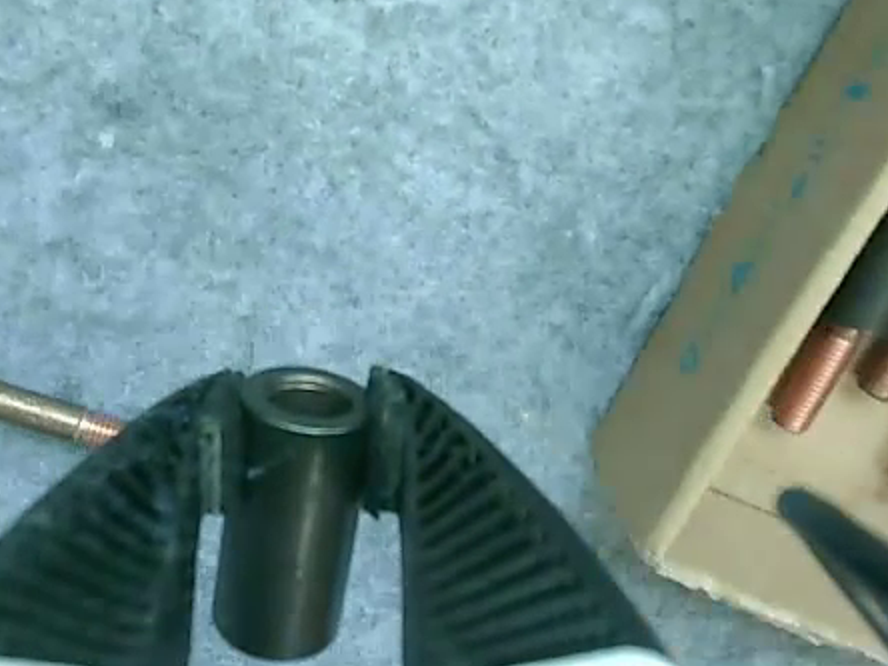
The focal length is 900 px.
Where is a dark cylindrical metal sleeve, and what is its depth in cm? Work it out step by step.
Pixel: (295, 509)
Endpoints: (228, 506), (357, 522)
Size in the image = sqrt((357 - 228)**2 + (522 - 506)**2) = 130 px
Real size ~ 1.7 cm
Depth = focal length * real size / size in the image = 900 * 1.7 / 130 = 11.8 cm
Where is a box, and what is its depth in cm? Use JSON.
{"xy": [695, 461], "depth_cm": 18.4}
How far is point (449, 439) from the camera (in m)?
0.111
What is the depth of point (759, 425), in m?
0.233
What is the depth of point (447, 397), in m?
0.235
